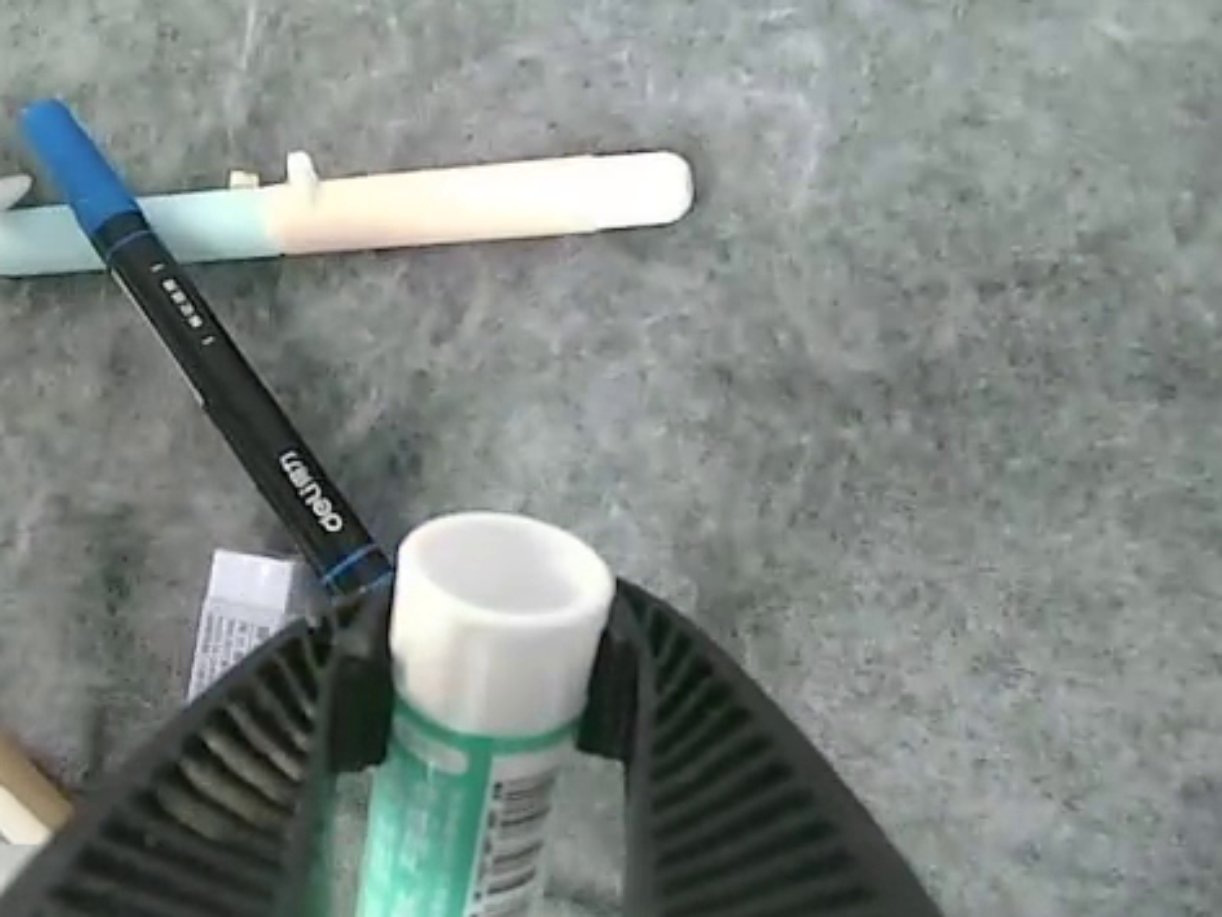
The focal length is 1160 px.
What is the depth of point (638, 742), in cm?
10.9
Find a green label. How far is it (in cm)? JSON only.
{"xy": [462, 804], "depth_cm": 12.0}
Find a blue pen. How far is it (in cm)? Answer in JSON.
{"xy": [236, 402], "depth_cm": 20.0}
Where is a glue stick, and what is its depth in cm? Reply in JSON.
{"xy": [490, 742], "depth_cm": 11.7}
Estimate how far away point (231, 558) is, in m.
0.198
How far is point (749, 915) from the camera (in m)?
0.087
